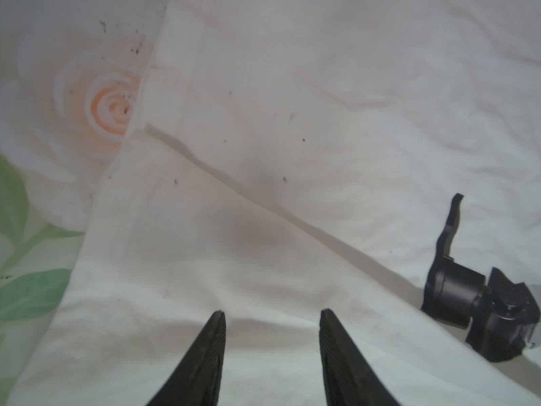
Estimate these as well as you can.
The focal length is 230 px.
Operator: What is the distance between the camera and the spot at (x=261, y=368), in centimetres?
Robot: 14 cm
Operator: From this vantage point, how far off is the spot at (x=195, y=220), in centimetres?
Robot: 13 cm
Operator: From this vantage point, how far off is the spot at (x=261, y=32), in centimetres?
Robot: 12 cm
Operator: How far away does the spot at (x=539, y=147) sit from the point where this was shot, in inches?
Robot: 6 in
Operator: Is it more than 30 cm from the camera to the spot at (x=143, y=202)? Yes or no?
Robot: no
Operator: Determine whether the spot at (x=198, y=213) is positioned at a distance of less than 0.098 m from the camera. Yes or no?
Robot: no
